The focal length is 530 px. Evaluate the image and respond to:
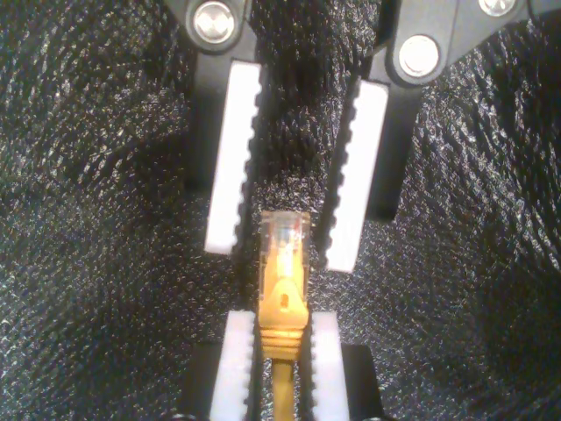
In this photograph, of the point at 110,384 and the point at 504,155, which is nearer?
the point at 110,384

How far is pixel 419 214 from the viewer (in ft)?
1.387

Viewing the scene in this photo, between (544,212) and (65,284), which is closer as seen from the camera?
(65,284)

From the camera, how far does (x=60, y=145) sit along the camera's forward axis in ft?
1.310

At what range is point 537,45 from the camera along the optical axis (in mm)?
446

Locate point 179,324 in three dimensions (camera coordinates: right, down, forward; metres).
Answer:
(-0.079, 0.085, 0.395)

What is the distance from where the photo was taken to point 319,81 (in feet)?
1.380

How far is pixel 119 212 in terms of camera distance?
0.398 m

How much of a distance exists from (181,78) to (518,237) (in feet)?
0.963

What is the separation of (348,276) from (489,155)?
0.152 meters

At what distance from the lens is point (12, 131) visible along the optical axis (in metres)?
0.398

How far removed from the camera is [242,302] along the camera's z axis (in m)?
0.402

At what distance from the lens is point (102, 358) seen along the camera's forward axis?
38.6cm

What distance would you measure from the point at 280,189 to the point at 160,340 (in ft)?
0.468

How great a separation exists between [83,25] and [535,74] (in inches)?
14.24

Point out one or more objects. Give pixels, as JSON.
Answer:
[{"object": "plug", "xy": [283, 254]}]

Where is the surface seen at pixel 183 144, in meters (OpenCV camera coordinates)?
(-0.079, -0.049, 0.406)
